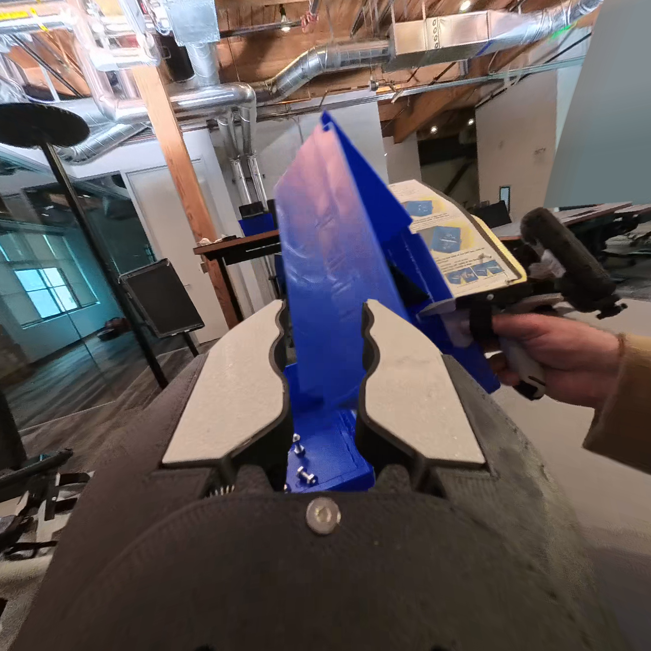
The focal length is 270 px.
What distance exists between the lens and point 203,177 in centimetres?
361.0

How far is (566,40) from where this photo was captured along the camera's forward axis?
4.53 metres

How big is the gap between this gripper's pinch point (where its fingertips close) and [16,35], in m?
3.99

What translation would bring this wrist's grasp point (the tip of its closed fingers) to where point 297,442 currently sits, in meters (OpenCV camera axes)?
(-0.051, 0.226, 0.359)

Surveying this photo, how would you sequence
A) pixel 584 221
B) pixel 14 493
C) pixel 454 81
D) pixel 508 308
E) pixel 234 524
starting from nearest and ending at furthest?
pixel 234 524 < pixel 508 308 < pixel 14 493 < pixel 584 221 < pixel 454 81

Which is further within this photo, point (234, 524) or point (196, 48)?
point (196, 48)

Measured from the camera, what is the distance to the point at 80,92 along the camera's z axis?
109.61 inches

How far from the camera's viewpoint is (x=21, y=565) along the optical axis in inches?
17.24

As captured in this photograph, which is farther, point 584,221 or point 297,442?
point 584,221

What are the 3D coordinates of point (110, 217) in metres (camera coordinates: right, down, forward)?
(-3.352, -1.686, 4.263)

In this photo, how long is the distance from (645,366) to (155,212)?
4.44 m

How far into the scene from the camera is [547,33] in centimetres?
312.6

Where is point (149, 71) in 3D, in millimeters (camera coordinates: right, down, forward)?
(-1392, -2009, 2163)

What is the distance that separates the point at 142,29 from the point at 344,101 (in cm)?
316.7

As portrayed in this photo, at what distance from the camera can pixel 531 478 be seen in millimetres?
58

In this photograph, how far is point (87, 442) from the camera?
2.20m

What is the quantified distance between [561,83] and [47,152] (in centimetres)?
761.2

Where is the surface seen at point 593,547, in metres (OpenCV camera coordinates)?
(0.268, 0.221, 0.272)

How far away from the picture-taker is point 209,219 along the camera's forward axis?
255.1cm

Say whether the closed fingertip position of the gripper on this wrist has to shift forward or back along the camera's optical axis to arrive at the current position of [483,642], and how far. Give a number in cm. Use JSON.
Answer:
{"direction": "back", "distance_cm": 10.6}

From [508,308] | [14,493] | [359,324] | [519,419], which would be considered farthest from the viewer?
[14,493]

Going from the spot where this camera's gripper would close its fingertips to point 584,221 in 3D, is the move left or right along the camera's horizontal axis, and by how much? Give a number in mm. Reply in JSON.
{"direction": "right", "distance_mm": 2224}

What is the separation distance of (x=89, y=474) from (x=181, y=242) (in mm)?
3718

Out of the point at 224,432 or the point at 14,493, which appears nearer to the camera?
the point at 224,432

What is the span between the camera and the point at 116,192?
12.650 ft

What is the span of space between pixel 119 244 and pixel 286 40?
3717 mm

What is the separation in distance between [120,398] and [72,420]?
0.40 meters
